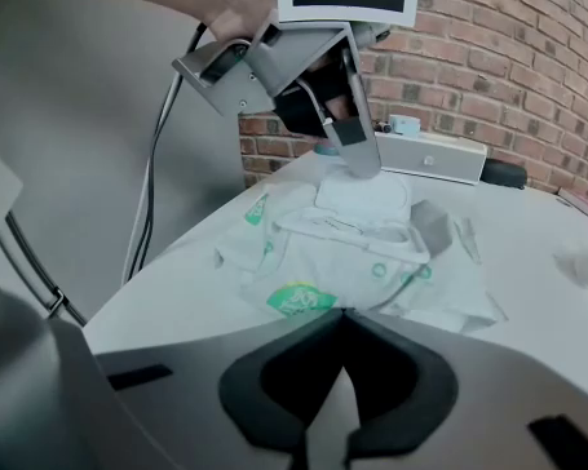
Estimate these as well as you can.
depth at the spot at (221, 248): 13.3 centimetres
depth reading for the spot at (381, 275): 9.5 centimetres
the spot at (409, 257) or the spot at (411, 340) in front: The spot at (411, 340)
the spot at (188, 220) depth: 42.0 centimetres
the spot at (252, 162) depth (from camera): 60.0 centimetres
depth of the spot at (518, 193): 24.9 centimetres
